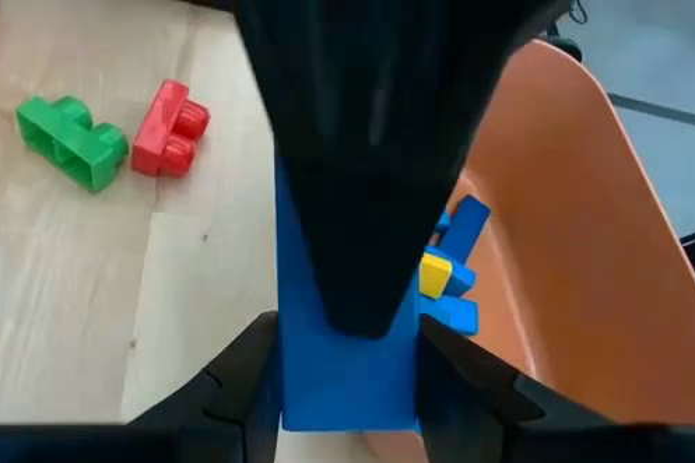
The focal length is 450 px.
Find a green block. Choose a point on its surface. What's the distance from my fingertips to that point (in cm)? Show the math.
Where the fingertips would meet: pixel (347, 331), depth ≈ 10.9 cm
Green block: pixel (84, 148), depth ≈ 28.3 cm
Ahead = object depth - fingertip depth = 28.3 - 10.9 = 17.4 cm
Right of the fingertips ≈ -14.8 cm
Down from the fingertips ≈ -8.4 cm
Total distance = √(ahead² + right² + down²) = √(17.4² + (-14.8)² + (-8.4)²) = 24.3 cm
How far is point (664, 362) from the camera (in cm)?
26.0
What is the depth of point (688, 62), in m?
2.055
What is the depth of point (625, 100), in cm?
182.9
